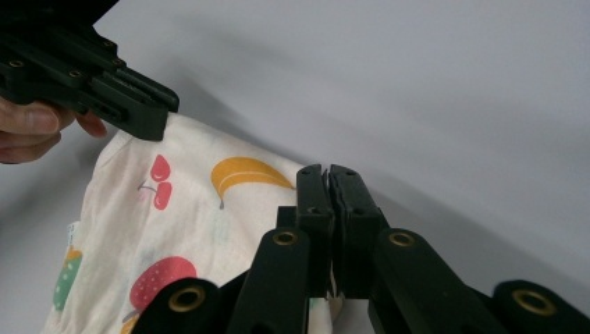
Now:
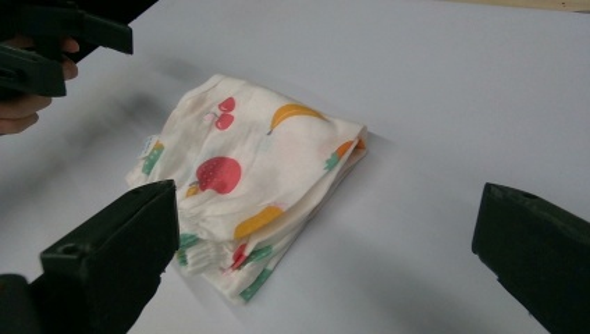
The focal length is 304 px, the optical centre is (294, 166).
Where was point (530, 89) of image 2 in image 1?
out of view
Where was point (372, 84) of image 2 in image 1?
[398, 44]
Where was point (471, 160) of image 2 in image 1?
[541, 145]
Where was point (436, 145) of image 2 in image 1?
[488, 124]
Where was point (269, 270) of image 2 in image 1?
hidden
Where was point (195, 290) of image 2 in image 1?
hidden
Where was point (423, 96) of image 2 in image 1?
[469, 57]
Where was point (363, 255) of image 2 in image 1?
hidden
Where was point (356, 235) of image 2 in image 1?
hidden
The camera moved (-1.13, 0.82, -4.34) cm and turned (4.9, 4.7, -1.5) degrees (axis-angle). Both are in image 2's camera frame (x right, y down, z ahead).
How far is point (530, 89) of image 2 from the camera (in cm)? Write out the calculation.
In image 1: out of view, so can't triangulate
Estimated depth ~ 19.1 cm
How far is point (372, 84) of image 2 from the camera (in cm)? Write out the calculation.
In image 1: (398, 44)
Lens distortion: small
Corrected for the turn = (398, 44) rotated by (-4.9, -4.7, 1.5) degrees = (371, 78)
Parallax in y = 78 - 84 = -6 px, too small to triangulate
Estimated depth ~ 23.9 cm
